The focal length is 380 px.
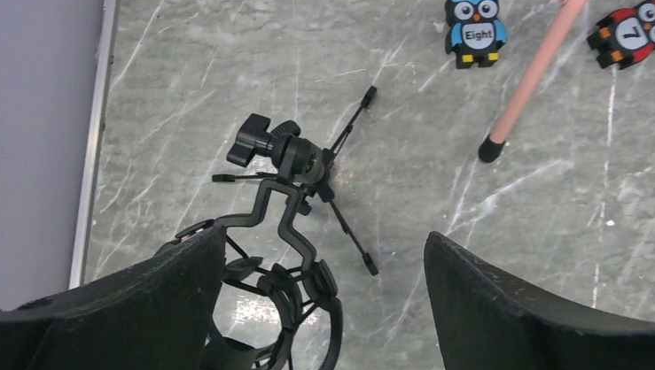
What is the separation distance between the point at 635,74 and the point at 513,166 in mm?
156

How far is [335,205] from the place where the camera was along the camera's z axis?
378 mm

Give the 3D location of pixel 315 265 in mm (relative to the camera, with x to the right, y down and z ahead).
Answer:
(-5, 36, 170)

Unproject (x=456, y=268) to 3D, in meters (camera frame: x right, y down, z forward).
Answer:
(0.036, 0.023, 0.105)

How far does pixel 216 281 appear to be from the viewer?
136 mm

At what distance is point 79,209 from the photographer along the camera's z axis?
400 mm

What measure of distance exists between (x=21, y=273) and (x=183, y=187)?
16.3 cm

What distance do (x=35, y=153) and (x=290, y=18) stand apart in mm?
274

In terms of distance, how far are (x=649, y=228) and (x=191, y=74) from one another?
48.2 centimetres

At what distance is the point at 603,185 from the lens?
36.7 cm

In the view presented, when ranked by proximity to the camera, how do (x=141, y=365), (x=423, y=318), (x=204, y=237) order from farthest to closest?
(x=423, y=318)
(x=204, y=237)
(x=141, y=365)

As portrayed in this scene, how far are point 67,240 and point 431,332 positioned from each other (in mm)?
384

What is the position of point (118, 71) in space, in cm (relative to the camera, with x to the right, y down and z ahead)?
(-21.2, -11.5, 39.4)

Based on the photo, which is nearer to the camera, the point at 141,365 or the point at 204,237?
the point at 141,365

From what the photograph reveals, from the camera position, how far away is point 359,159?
14.92 inches

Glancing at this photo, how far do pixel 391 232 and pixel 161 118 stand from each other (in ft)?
0.841

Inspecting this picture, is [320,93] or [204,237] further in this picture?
[320,93]

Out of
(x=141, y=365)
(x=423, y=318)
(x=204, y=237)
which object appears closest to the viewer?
(x=141, y=365)

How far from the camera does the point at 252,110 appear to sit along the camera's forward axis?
1.267 feet

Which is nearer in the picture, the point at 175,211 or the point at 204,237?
the point at 204,237

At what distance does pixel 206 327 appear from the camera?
12.8 centimetres

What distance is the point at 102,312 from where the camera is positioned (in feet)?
0.239

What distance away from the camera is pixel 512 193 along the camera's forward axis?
0.371m
